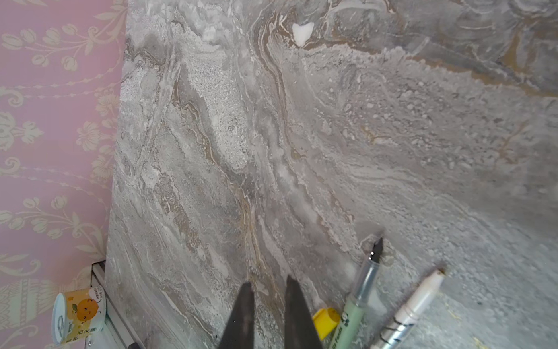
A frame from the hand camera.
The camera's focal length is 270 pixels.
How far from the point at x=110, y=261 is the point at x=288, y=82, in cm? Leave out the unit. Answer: 46.1
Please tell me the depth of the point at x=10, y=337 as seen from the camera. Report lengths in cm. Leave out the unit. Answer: 48.2
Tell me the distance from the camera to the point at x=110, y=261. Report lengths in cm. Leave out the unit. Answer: 48.6
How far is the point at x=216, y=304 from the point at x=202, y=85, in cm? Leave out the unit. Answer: 22.0
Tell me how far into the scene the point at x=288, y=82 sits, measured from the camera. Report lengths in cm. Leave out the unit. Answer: 21.9
